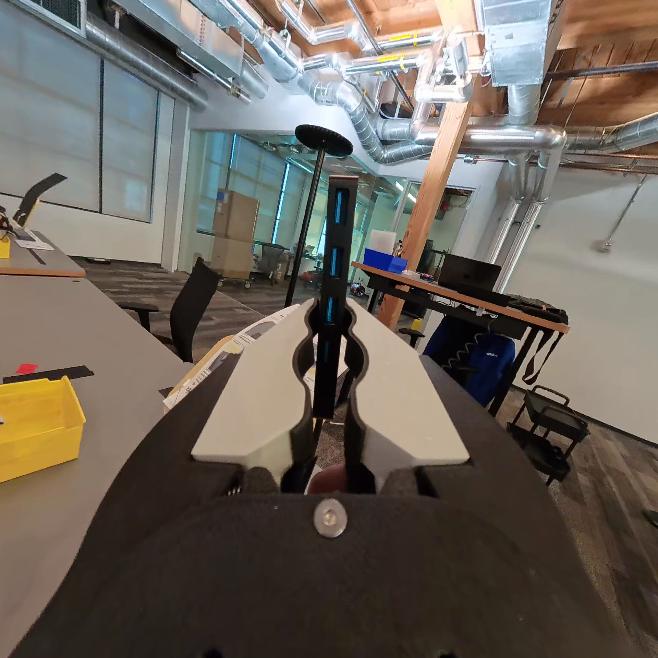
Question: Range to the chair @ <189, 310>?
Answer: 1.54 metres.

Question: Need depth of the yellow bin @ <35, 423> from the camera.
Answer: 0.67 metres.

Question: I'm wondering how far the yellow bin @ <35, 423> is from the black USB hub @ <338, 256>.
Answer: 0.95 metres.

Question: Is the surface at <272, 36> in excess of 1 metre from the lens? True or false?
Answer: True.

